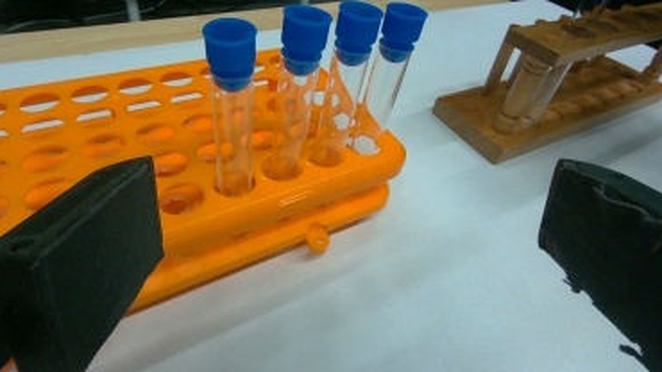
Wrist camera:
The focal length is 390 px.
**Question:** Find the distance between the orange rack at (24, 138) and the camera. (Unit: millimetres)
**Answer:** 173 mm

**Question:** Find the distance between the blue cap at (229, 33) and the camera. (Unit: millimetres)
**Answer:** 122 mm

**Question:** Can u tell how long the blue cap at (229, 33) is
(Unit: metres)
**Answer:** 0.022 m

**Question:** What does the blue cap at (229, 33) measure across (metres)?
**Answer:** 0.015 m

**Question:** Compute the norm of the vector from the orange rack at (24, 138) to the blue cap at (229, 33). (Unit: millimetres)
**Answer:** 120 mm

